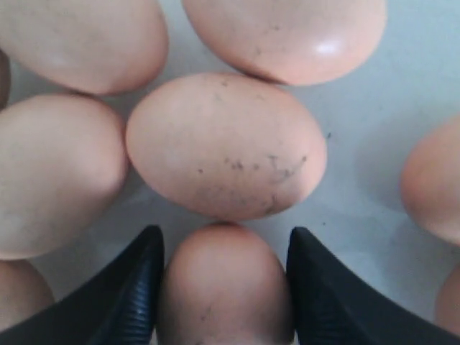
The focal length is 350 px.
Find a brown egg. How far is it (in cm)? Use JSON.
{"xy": [224, 294], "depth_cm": 8.6}
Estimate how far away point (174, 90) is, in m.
0.09
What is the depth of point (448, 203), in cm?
9.3
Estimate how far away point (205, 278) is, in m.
0.09
